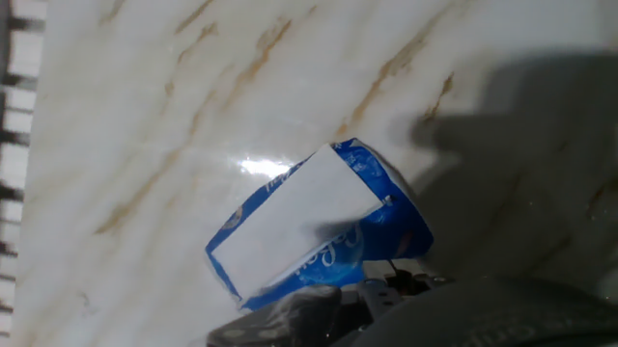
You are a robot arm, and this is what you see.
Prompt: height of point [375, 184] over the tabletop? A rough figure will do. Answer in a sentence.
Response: Its height is 4cm.

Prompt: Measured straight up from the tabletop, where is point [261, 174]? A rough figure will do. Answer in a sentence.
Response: Its height is 0cm.

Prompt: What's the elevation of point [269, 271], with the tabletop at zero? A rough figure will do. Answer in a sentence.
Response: It's 5cm up.

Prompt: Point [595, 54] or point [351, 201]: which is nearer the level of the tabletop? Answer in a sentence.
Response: It's point [595, 54].

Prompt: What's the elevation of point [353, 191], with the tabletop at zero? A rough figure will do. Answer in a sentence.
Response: Its height is 4cm.

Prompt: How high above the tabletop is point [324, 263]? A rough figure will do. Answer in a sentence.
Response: Its height is 4cm.

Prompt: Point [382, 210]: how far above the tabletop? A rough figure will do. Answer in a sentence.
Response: It's 4cm up.

